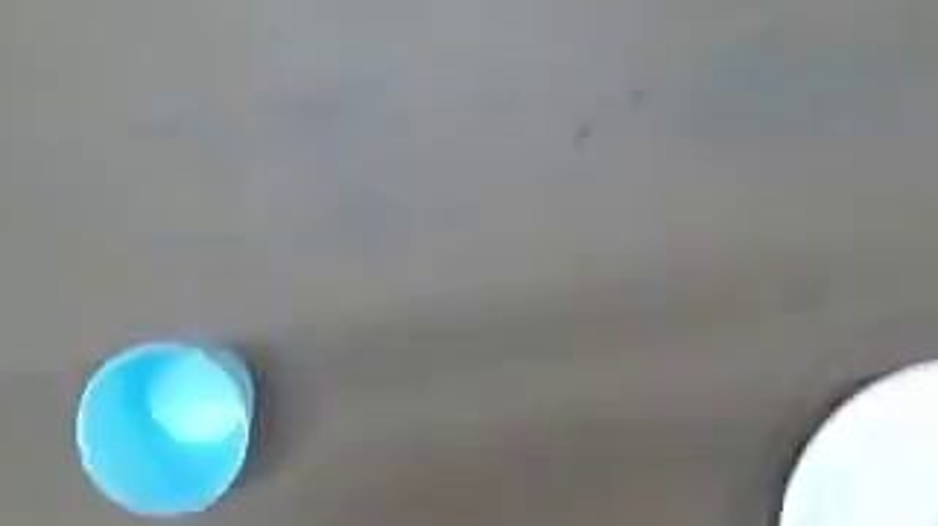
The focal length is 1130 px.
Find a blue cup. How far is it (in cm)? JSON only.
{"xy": [162, 422], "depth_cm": 57.6}
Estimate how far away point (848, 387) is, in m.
0.590
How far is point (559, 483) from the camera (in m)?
0.594
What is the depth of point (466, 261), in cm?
57.9
